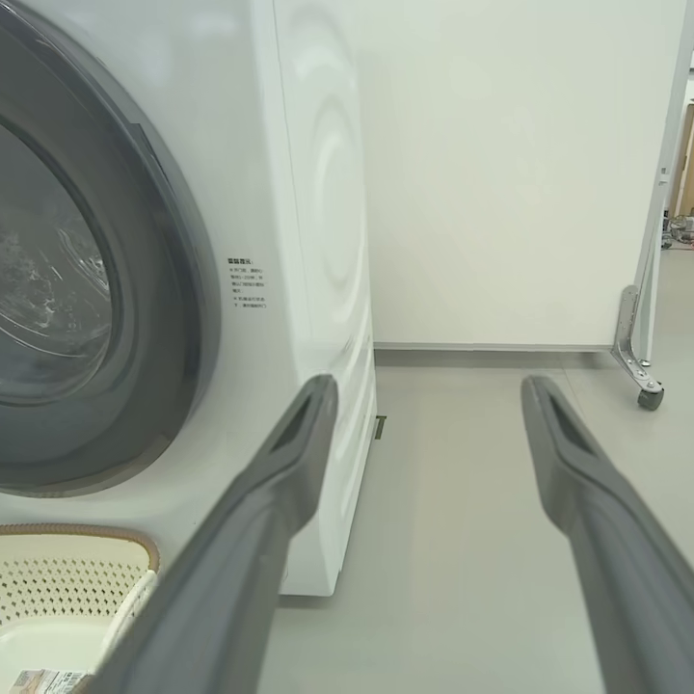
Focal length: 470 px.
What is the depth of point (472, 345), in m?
1.174
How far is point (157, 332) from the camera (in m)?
0.418
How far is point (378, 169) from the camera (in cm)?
98.8
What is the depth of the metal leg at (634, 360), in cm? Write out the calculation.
True span ≈ 25.5 cm
Edge pixels: (620, 305), (647, 408)
Span in pixels = sqrt((647 - 620)^2 + (408 - 305)^2) = 106 px
Depth = focal length * true span / span in pixels = 470 * 25.5 / 106 = 113.1 cm
